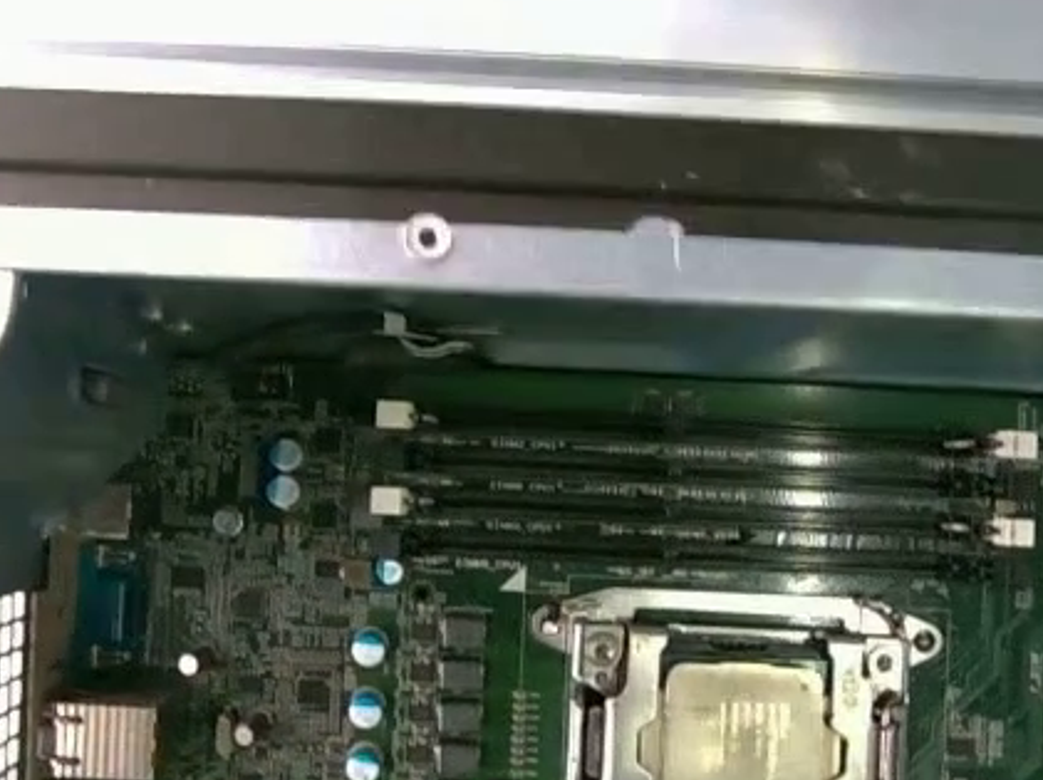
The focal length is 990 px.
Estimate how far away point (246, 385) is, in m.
0.248
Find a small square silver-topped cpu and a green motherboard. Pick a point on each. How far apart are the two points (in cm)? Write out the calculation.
Small square silver-topped cpu: pixel (746, 739), depth ~ 23.6 cm
Green motherboard: pixel (355, 541), depth ~ 24.6 cm
Gap across the image ~ 10.6 cm
Depth gap = 24.6 - 23.6 = 1.0 cm
Total distance = sqrt(gap across the image**2 + depth gap**2) = sqrt(10.6**2 + 1.0**2) = 10.6 cm
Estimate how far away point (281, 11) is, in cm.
27.6
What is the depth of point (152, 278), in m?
0.100
